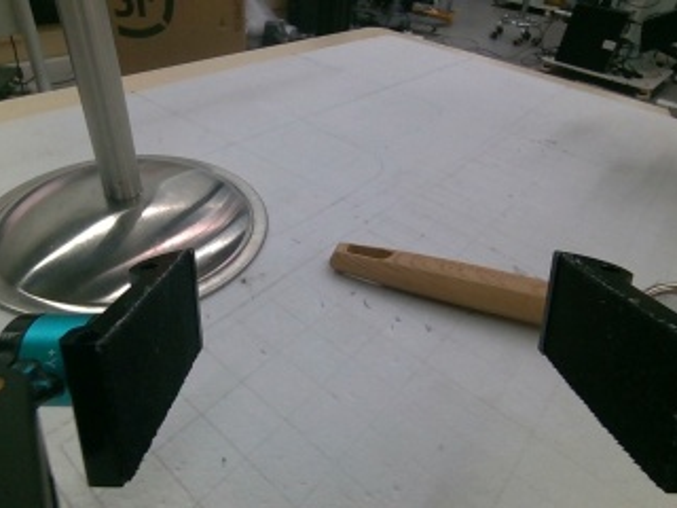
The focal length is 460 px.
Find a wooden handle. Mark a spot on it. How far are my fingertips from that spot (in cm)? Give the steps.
Where the fingertips would meet: at (367, 280), depth ≈ 11.2 cm
Wooden handle: at (491, 291), depth ≈ 20.7 cm
Forward = object depth − fingertip depth = 20.7 − 11.2 = 9.5 cm
Right of the fingertips ≈ 6.5 cm
Down from the fingertips ≈ 1.1 cm
Total distance = √(forward² + right² + down²) = √(9.5² + 6.5² + 1.1²) = 11.6 cm
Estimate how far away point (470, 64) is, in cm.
56.6
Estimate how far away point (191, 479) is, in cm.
14.0
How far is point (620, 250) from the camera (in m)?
0.272
